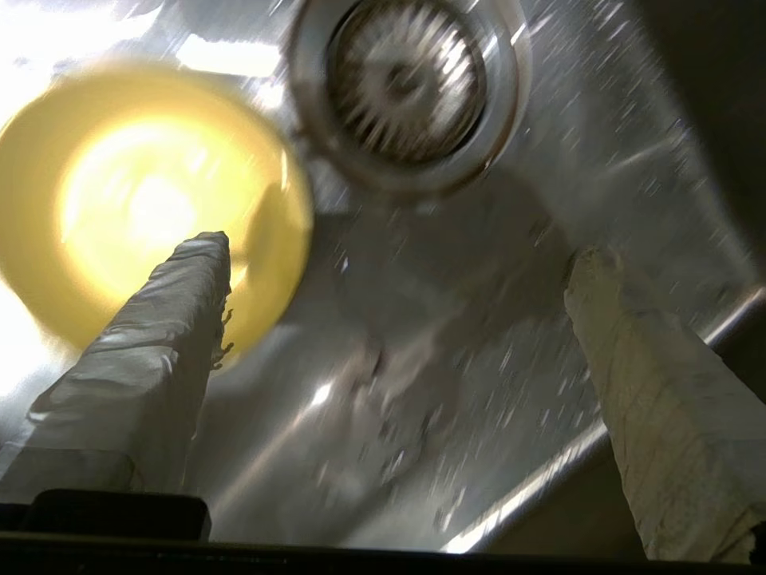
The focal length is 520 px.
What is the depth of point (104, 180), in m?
0.240
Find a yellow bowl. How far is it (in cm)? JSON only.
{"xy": [139, 162], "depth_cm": 24.1}
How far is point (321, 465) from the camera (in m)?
0.292
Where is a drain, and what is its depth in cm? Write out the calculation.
Pixel: (404, 78)
Opposite edges: (326, 81), (484, 81)
Apparent span = 484 - 326 = 158 px
Actual span: about 8.0 cm
Distance from the camera = focal length * actual span / apparent span = 520 * 8.0 / 158 = 26.3 cm
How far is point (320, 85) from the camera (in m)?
0.248
